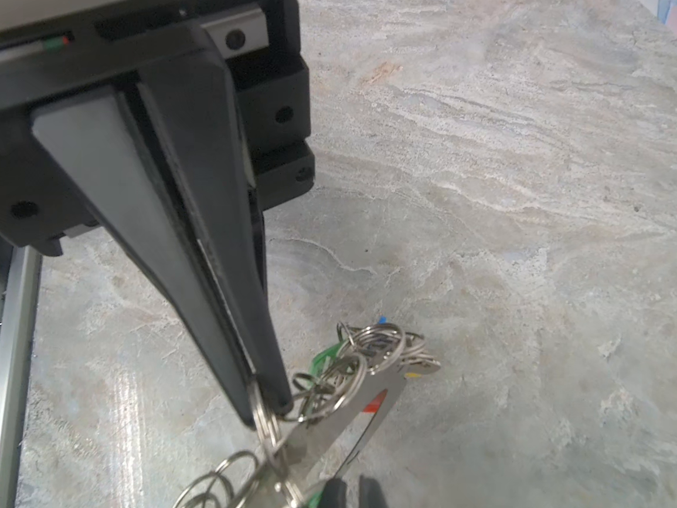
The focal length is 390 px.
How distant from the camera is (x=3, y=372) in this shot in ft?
0.815

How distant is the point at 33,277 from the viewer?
11.40 inches

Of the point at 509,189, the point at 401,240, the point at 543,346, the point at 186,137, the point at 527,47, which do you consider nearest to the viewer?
the point at 186,137

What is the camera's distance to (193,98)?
0.319 feet

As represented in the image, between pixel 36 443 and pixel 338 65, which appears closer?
pixel 36 443

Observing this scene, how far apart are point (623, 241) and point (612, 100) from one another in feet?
0.601

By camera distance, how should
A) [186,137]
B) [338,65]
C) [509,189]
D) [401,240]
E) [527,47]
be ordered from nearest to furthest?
[186,137]
[401,240]
[509,189]
[338,65]
[527,47]

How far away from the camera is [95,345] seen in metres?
0.258

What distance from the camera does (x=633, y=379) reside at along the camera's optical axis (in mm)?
261

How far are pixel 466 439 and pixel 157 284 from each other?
0.214 m

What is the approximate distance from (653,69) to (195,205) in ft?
1.871

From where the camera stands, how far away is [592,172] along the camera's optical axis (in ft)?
1.187

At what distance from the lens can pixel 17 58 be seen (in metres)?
0.099

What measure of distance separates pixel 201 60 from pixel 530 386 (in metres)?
0.257

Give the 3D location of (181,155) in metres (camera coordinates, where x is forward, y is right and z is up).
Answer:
(0.094, -0.036, 0.021)

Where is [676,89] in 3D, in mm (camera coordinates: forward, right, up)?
(435, 377, 170)

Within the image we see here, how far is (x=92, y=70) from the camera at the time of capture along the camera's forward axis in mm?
97

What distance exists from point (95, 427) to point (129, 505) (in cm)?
4.8

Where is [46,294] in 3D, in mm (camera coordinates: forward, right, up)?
(275, -197, -27)

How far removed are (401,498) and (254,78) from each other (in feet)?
0.696

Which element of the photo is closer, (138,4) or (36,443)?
(138,4)

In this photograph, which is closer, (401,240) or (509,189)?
(401,240)

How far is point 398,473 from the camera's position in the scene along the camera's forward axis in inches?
8.86
